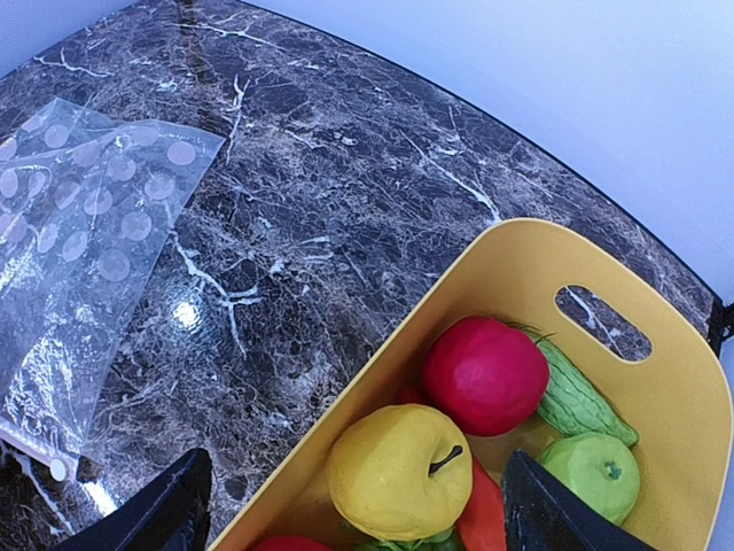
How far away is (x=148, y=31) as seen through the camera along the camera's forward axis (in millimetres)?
514

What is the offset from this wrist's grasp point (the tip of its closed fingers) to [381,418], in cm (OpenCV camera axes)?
(1.2, 1.8, 9.3)

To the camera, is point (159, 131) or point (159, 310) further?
point (159, 131)

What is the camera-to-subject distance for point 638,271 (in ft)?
1.141

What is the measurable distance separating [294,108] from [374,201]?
16.1 cm

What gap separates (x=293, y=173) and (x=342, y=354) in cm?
18.1

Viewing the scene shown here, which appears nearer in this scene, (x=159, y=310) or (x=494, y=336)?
(x=494, y=336)

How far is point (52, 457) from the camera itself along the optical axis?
202 millimetres

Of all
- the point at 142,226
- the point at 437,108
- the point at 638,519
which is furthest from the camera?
the point at 437,108

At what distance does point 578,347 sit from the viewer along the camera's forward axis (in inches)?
9.77

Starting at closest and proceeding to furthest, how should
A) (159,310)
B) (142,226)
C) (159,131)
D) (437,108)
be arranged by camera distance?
(159,310)
(142,226)
(159,131)
(437,108)

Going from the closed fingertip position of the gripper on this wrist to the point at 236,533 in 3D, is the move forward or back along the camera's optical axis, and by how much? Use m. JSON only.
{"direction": "forward", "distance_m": 0.039}

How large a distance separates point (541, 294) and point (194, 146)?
1.150 ft

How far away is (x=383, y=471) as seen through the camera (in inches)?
6.48

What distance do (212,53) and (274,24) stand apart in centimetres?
12.3

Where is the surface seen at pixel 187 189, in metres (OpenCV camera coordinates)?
(-0.159, -0.082, 0.342)

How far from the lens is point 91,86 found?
43.0 centimetres

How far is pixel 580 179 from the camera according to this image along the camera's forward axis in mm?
428

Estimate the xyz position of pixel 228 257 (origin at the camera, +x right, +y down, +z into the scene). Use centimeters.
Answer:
(-10.5, -1.5, 31.1)

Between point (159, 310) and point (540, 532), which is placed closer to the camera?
point (540, 532)

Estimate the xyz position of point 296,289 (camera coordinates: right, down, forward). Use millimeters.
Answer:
(-46, 10, 302)

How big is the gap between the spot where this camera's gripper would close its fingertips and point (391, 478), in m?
0.081

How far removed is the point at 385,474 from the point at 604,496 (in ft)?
0.440

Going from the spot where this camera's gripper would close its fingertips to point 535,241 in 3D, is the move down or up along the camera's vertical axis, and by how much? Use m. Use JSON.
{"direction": "up", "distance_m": 0.072}

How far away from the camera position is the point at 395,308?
30.3 centimetres

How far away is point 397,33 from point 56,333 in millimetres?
541

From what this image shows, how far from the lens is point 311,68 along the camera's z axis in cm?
46.1
